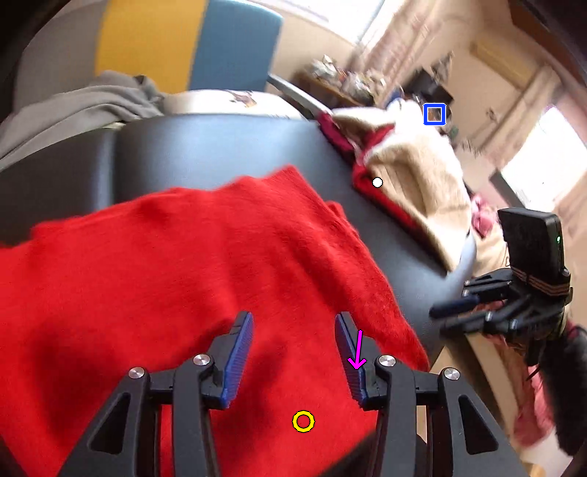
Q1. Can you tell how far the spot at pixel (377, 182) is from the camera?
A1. approx. 37.3 cm

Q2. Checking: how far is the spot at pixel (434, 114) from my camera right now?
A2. approx. 157.9 cm

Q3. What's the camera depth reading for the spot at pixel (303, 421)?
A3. approx. 12.0 cm

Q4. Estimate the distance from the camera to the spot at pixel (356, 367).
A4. approx. 7.8 cm

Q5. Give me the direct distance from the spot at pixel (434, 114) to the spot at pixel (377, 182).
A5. approx. 216.7 cm

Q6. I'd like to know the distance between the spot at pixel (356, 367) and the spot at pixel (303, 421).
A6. approx. 7.8 cm

